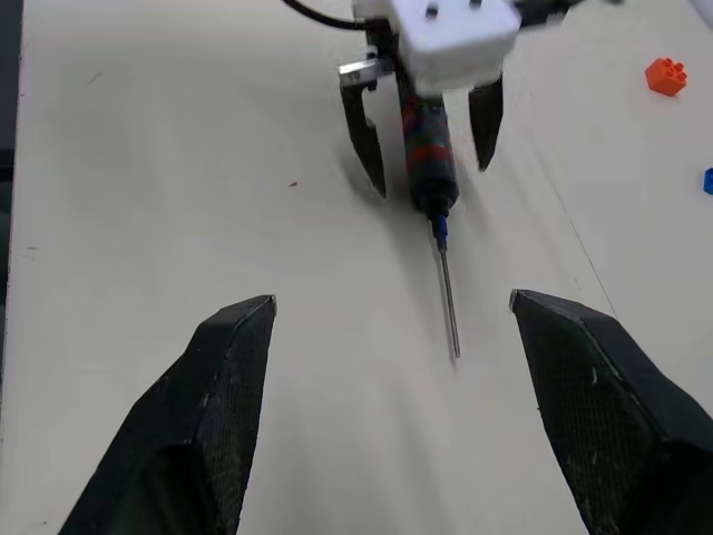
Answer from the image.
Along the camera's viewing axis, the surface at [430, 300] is 12 in out.
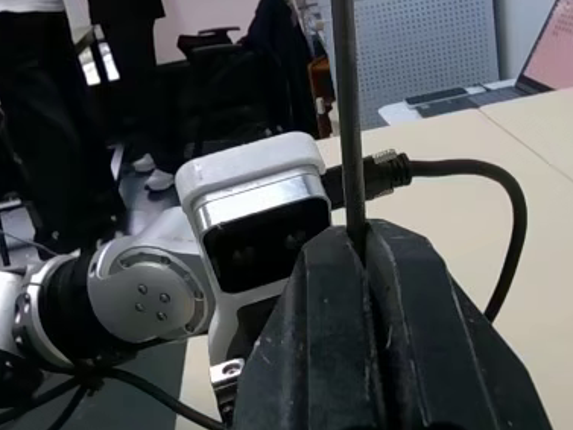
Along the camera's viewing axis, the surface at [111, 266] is 12 in out.
